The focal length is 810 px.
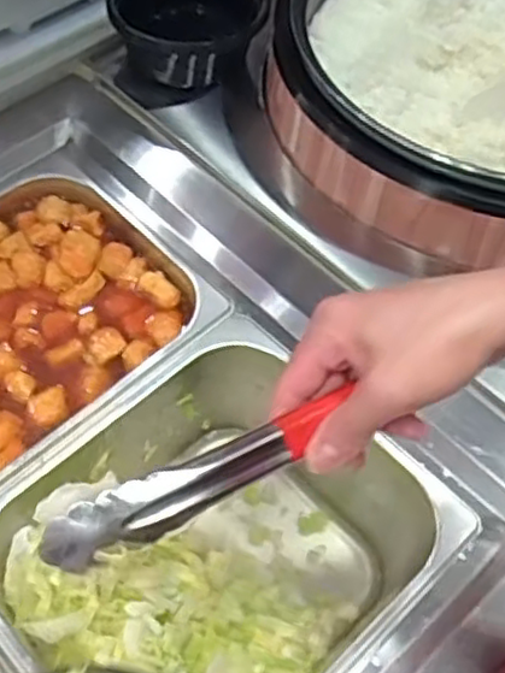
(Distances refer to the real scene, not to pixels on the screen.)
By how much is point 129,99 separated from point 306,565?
0.496m

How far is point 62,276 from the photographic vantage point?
29.23 inches

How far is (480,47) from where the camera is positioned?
0.879m

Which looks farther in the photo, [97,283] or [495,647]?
[97,283]

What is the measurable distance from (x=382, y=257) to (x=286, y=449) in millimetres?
388

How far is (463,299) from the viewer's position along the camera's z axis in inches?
14.84

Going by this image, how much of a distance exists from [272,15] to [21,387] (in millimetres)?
448

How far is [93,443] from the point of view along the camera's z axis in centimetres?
65.2

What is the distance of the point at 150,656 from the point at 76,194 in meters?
0.438

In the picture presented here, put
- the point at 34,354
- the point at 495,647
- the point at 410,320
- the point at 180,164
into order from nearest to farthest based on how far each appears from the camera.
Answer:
the point at 410,320
the point at 495,647
the point at 34,354
the point at 180,164

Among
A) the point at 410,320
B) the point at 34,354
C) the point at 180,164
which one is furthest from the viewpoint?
the point at 180,164

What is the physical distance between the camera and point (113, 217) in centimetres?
77.9

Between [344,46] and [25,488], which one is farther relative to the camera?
[344,46]

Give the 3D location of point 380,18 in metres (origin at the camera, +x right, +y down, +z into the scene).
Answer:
(0.139, -0.351, 0.900)

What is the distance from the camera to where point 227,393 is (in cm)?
76.6

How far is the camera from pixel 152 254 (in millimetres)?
762

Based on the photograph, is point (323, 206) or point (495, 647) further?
point (323, 206)

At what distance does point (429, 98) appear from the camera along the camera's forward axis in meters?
0.854

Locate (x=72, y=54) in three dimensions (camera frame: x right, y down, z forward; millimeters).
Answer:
(-196, -308, 857)

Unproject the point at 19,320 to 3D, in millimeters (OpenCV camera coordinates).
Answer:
(-212, -14, 717)

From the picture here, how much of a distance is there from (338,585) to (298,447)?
1.196 ft

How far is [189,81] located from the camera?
2.635ft

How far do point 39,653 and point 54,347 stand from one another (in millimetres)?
253
